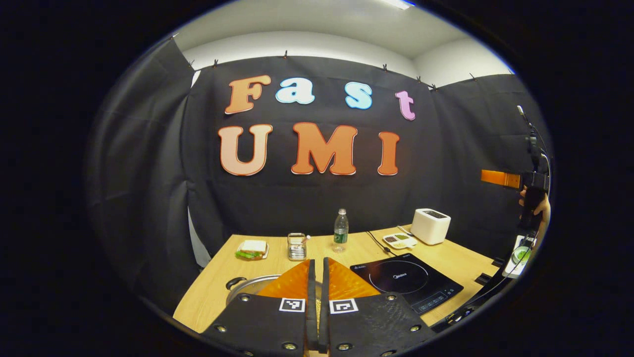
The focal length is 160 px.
[request] What distance separates the spot at pixel (226, 125) from the camera?
[reply] About 0.753 m
[request] In the actual world, the spot at pixel (371, 169) is how far from the spot at pixel (226, 125)?
[reply] About 0.900 m
[request] Find the depth of the spot at pixel (429, 193).
[reply] About 0.983 m
[request] From this vantage point, how far off is the spot at pixel (279, 116)?
[reply] About 0.784 m
[request] Compute the depth of the spot at pixel (381, 117) in camera coordinates.
[reply] About 0.860 m
[request] How far off is the spot at pixel (371, 169) from whoever took this picture?
[reply] About 0.886 m
